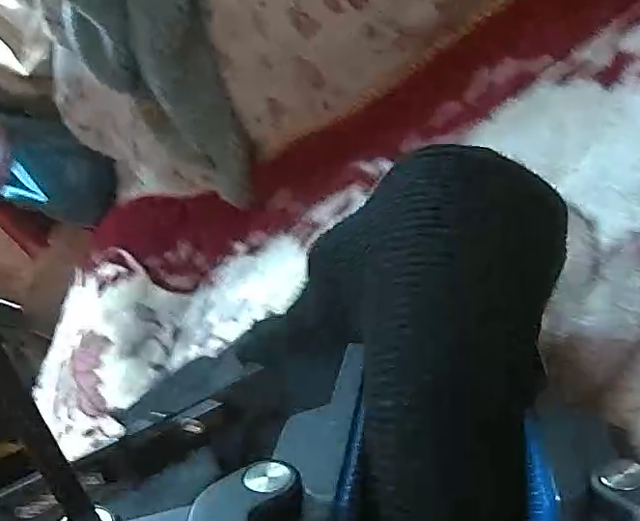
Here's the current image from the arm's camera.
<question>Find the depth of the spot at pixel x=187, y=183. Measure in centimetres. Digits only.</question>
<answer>78</answer>
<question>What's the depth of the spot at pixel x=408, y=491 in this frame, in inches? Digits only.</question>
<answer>3</answer>
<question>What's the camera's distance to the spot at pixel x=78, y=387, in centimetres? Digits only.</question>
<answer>72</answer>
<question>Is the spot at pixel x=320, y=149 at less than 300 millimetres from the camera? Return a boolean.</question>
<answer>false</answer>
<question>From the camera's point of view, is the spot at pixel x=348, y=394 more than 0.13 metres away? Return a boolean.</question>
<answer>false</answer>
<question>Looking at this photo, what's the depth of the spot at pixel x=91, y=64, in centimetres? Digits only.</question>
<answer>67</answer>
